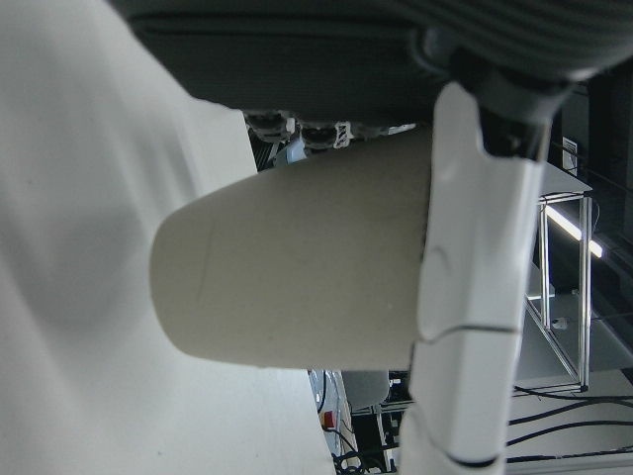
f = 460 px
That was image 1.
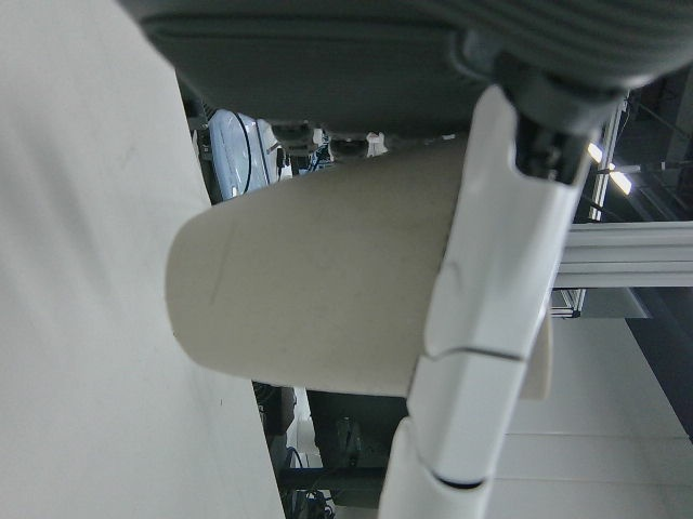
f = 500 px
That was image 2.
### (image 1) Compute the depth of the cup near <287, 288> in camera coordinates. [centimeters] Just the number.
11.7

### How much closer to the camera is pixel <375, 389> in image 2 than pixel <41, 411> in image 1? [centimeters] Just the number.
2.7

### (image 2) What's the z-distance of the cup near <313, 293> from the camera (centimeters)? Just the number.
11.8

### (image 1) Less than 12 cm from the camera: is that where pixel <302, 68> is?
Yes

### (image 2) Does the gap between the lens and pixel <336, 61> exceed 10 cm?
No

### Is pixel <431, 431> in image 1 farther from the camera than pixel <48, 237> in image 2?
No

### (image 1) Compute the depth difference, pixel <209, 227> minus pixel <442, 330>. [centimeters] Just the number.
4.9

